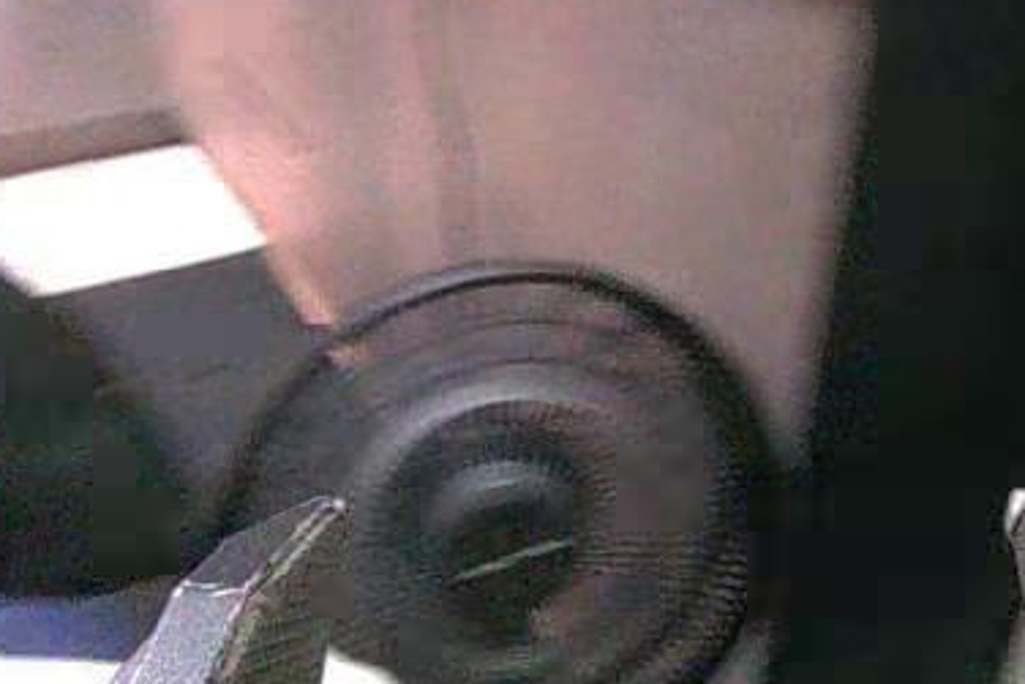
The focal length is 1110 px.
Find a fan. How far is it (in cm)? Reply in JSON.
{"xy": [543, 453], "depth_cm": 64.0}
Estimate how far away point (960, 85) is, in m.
0.385
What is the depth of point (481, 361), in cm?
61.4
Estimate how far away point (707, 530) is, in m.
0.643
